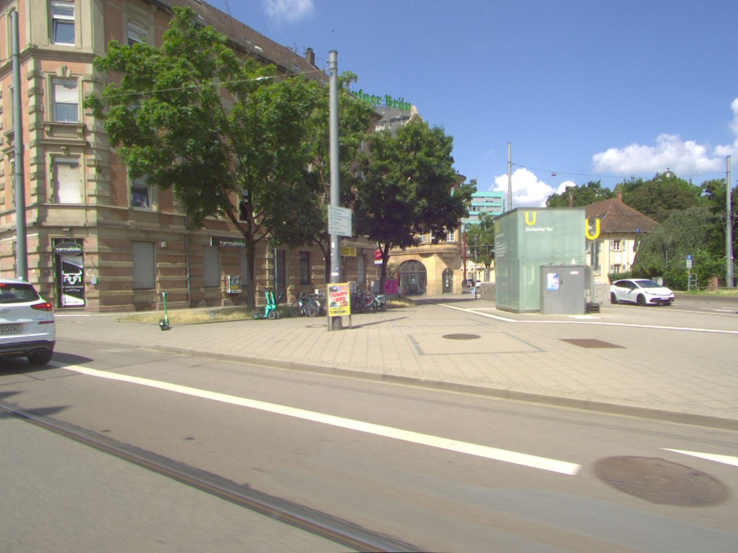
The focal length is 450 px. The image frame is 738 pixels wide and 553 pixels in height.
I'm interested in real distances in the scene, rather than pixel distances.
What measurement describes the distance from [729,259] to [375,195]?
127ft

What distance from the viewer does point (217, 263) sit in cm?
2772

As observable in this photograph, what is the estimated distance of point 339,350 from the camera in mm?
9266

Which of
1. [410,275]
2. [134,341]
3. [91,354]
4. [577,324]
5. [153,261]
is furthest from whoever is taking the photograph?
[410,275]

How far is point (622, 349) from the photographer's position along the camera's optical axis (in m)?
8.79

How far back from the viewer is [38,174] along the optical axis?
853 inches

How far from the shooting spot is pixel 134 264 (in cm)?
2367

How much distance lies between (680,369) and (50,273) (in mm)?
24673

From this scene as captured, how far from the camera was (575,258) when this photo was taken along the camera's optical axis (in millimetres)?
17952

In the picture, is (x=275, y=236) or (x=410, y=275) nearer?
(x=275, y=236)

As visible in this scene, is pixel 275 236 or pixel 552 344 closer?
pixel 552 344

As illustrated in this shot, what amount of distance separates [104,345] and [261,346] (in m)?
4.24

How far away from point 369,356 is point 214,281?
21.2 m

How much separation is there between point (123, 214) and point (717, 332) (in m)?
24.5

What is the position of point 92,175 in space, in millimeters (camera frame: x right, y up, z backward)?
(-12916, 4551, -22064)

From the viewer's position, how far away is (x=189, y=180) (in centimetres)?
1836

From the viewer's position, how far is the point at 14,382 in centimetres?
726

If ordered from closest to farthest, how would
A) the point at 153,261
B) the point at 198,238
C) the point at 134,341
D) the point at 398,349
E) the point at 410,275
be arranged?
1. the point at 398,349
2. the point at 134,341
3. the point at 153,261
4. the point at 198,238
5. the point at 410,275

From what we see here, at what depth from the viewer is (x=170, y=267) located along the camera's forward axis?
24940 mm

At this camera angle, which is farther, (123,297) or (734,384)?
(123,297)

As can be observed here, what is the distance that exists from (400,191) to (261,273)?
1056 centimetres

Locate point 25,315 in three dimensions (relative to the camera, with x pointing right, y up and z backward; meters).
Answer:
(-5.87, -0.66, -8.07)

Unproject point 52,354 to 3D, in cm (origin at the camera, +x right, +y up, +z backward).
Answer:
(-591, -140, -879)
